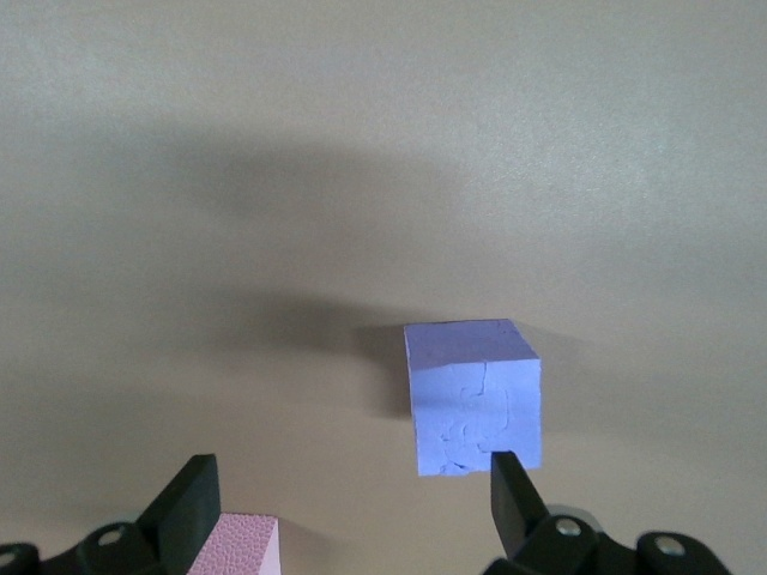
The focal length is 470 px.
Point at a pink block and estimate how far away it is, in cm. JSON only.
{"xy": [241, 545], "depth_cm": 28.7}
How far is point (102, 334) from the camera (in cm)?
28.0
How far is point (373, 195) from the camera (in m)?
0.251
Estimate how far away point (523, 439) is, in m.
0.224
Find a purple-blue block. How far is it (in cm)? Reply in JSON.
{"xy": [475, 370], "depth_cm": 21.6}
